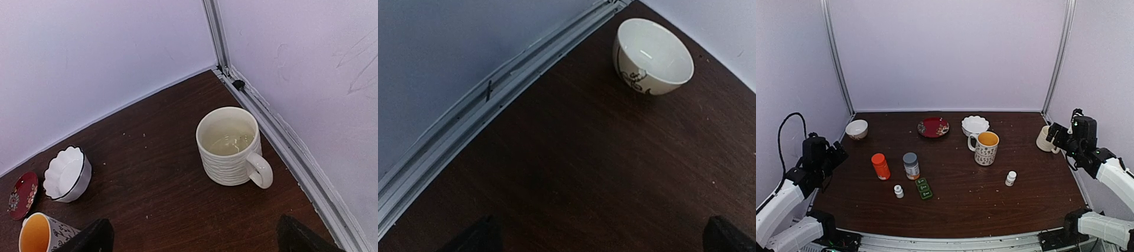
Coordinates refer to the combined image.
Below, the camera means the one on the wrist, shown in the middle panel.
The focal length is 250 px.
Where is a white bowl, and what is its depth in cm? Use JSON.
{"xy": [652, 57], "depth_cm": 36.7}
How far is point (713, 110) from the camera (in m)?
0.40
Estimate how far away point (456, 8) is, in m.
0.18
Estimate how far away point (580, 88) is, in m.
0.32
